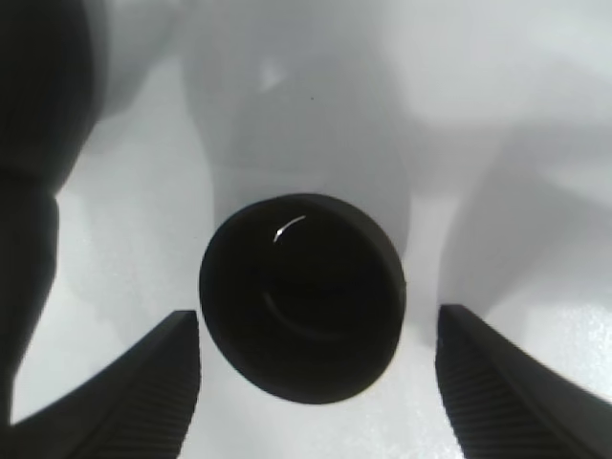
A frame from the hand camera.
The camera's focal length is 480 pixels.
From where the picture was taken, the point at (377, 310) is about 14 cm away.
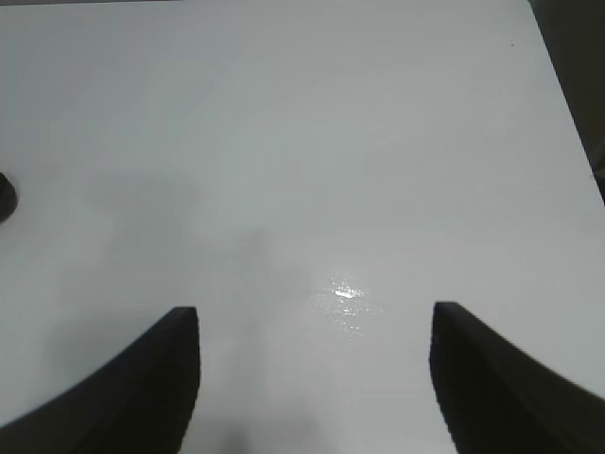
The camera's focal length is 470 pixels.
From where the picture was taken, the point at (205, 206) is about 42 cm away.
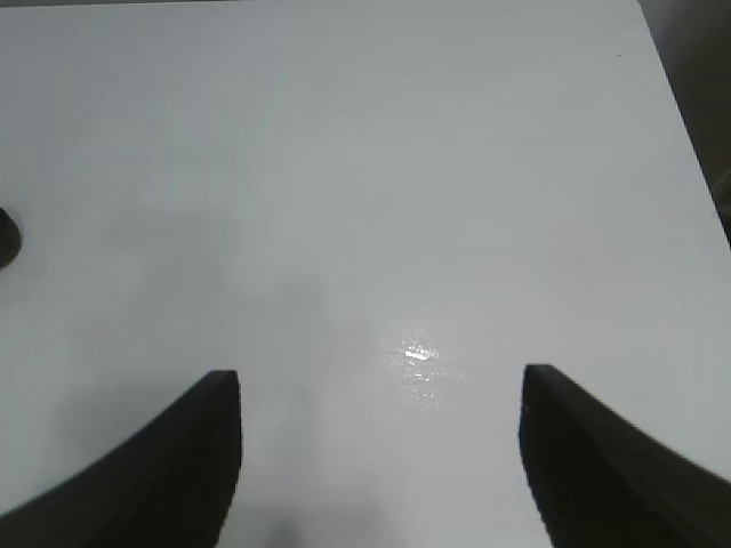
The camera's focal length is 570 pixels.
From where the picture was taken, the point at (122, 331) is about 38 cm away.
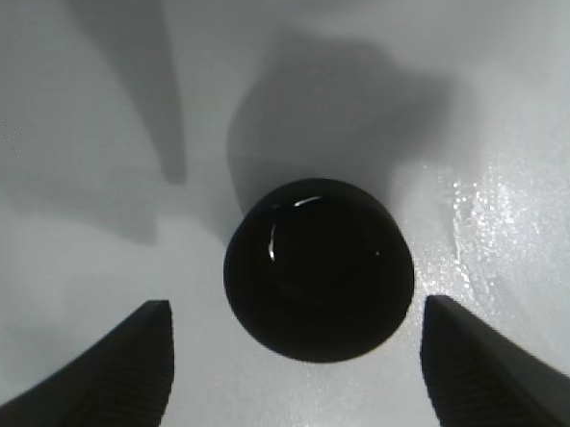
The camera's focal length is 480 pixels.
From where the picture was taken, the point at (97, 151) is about 17 cm away.
